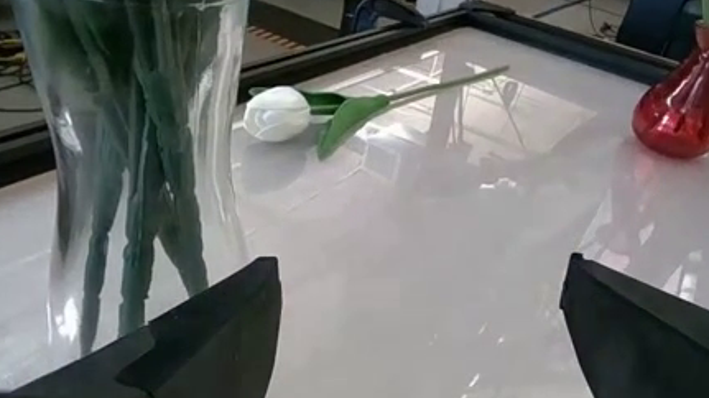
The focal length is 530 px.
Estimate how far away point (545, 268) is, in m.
0.281
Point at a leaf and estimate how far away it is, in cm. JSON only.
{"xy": [361, 109], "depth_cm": 38.7}
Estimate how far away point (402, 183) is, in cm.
33.1
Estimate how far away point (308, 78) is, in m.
0.444
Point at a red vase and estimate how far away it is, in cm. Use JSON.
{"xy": [681, 111], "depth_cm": 41.6}
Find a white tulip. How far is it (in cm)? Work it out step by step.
Pixel: (277, 122)
Edge pixels: (243, 126), (306, 105)
Apparent span = √((306 - 243)² + (126 - 105)²) = 66 px
Real span ≈ 4.1 cm
Distance from the camera = focal length · real span / apparent span = 530 · 4.1 / 66 = 32.9 cm
